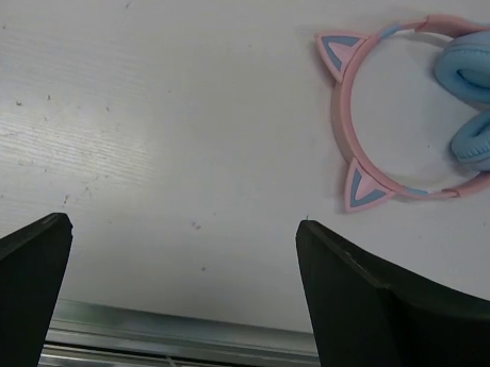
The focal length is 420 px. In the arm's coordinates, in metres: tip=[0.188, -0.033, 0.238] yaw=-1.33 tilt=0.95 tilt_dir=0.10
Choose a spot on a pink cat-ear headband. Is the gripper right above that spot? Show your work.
Pink cat-ear headband: pixel (488, 67)
Spot straight below the gripper: (142, 211)
Offset right in the picture ≈ 0.306 m
Offset up in the picture ≈ 0.133 m
Picture right, in the arm's axes = (cos(yaw), sin(yaw)) = (cos(-1.33), sin(-1.33)) = (0.238, -0.971)
Picture up, in the arm's axes = (-sin(yaw), cos(yaw)) = (0.971, 0.238)
Move = offset right × picture right + offset up × picture up = 0.306 × (0.238, -0.971) + 0.133 × (0.971, 0.238) = (0.202, -0.265) m
Target = tip + move = (0.188, -0.033) + (0.202, -0.265) = (0.390, -0.298) m
Distance to move = √(0.202² + (-0.265)²) = 0.333 m
Lined up (within 0.02 m)? 0.333 ≥ 0.02, so no
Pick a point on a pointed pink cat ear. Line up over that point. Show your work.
Pointed pink cat ear: pixel (337, 46)
Spot straight below the gripper: (142, 211)
Offset right in the picture ≈ 0.180 m
Offset up in the picture ≈ 0.158 m
Picture right, in the arm's axes = (cos(yaw), sin(yaw)) = (cos(-1.33), sin(-1.33)) = (0.238, -0.971)
Picture up, in the arm's axes = (-sin(yaw), cos(yaw)) = (0.971, 0.238)
Move = offset right × picture right + offset up × picture up = 0.180 × (0.238, -0.971) + 0.158 × (0.971, 0.238) = (0.196, -0.137) m
Target = tip + move = (0.188, -0.033) + (0.196, -0.137) = (0.384, -0.170) m
Distance to move = √(0.196² + (-0.137)²) = 0.239 m
Lined up before the move (within 0.02 m)? 0.239 ≥ 0.02, so no
